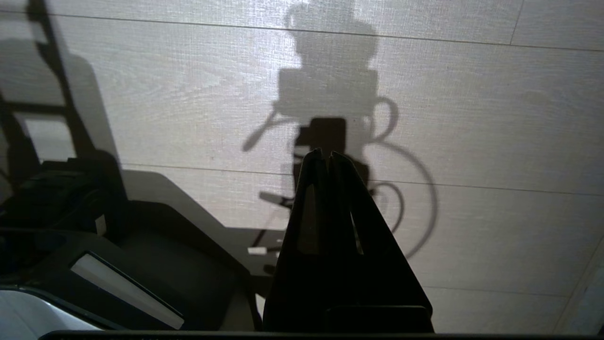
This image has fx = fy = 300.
Prompt: How far into the scene is point (118, 207), counting from the camera?
1) 48.6 cm 2) 31.8 cm 3) 74.4 cm 4) 113.9 cm
Response: 1

Prompt: distance from camera to point (335, 135)?
1) 93.4 cm 2) 42.7 cm 3) 203.9 cm
Response: 2

Prompt: What's the depth of point (254, 208) in this frame?
1) 11.7 cm 2) 23.7 cm 3) 5.8 cm 4) 47.7 cm
Response: 4

Prompt: how far away is point (289, 134) from the camera in this shot
1) 42.9 cm 2) 78.8 cm 3) 144.9 cm 4) 266.3 cm
Response: 1

Prompt: Estimate the real-world distance between point (254, 208) and point (335, 135).
1) 3.6 cm 2) 1.7 cm 3) 7.9 cm 4) 17.2 cm
Response: 4

Prompt: Need depth of point (475, 18) from the camera.
1) 58.3 cm 2) 36.4 cm
Response: 2

